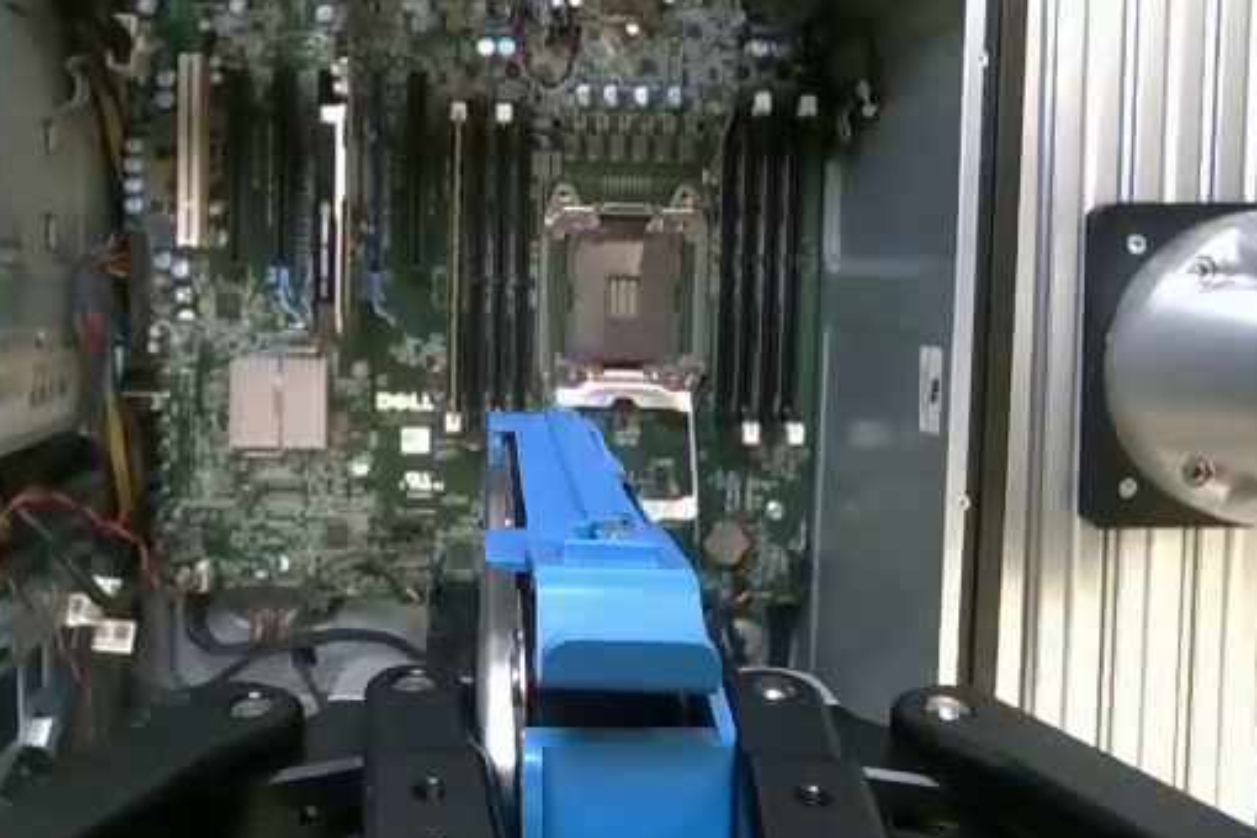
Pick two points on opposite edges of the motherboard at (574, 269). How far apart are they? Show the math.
Real size ≈ 31.4 cm
Opposite edges: (140, 263), (817, 273)
Size in the image = √((817 - 140)² + (273 - 263)²) = 677 px
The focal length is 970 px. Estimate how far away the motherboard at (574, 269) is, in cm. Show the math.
Distance from the camera = focal length × real size / size in the image = 970 × 31.4 / 677 = 45.0 cm
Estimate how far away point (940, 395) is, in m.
0.332
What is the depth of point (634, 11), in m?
0.441
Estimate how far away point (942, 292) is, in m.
0.326
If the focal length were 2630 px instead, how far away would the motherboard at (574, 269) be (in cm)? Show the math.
Distance from the camera = focal length × real size / size in the image = 2630 × 31.4 / 677 = 122.0 cm
